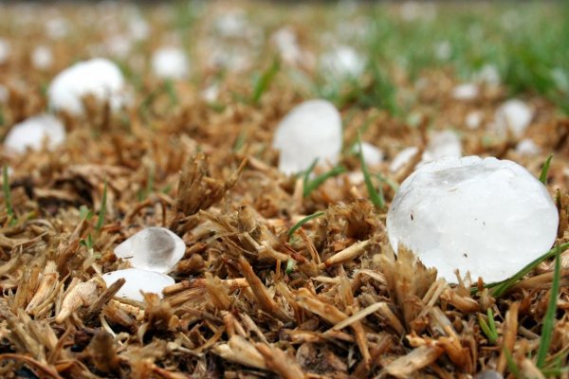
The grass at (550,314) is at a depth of 230 mm.
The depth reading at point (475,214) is 252 mm.
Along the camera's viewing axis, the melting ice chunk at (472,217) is 252 mm out.
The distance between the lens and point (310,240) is 291 mm.
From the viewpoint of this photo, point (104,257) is 294 mm away.
